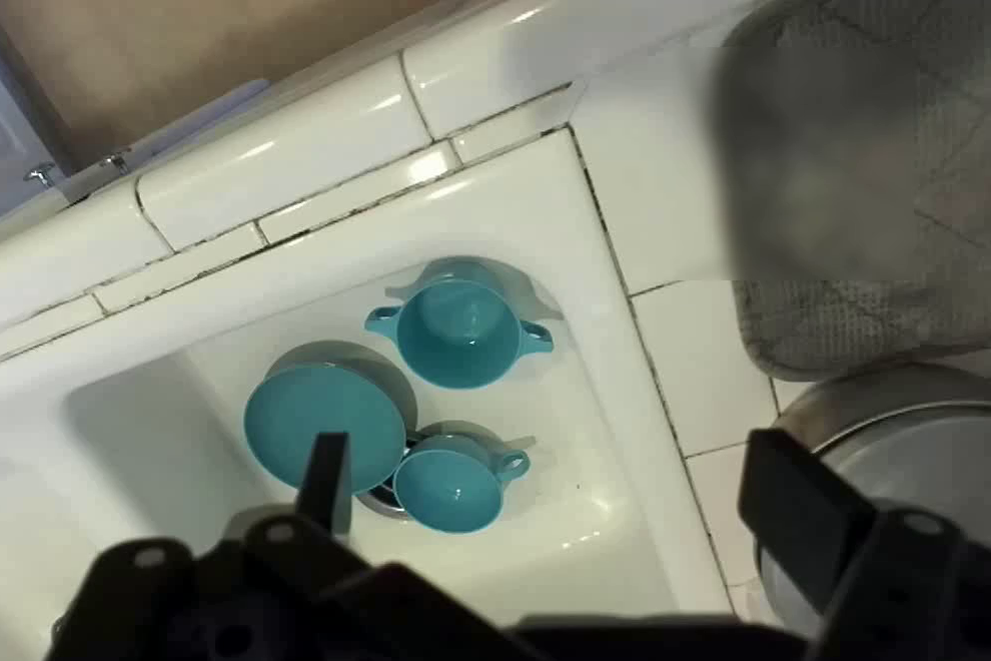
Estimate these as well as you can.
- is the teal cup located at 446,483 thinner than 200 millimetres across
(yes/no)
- Yes
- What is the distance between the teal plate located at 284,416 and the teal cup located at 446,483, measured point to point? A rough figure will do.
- 169 millimetres
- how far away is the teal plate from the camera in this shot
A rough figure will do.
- 683 millimetres
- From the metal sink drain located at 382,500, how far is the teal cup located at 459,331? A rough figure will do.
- 226 millimetres
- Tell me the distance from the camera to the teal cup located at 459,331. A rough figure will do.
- 624 millimetres
